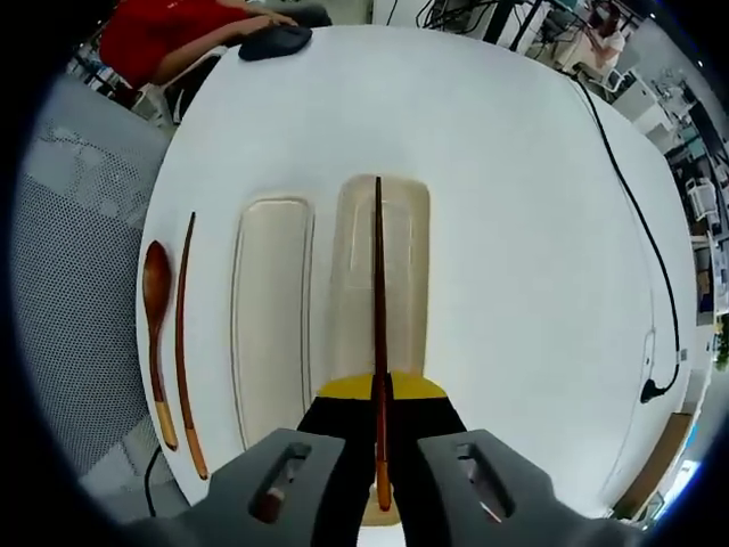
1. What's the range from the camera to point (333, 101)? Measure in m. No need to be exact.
approximately 0.17m
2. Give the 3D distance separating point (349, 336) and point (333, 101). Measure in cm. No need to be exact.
approximately 19cm
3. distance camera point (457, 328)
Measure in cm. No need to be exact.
approximately 14cm
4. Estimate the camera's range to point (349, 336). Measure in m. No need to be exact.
approximately 0.14m
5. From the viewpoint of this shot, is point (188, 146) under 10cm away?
no
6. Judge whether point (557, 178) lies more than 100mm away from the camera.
yes
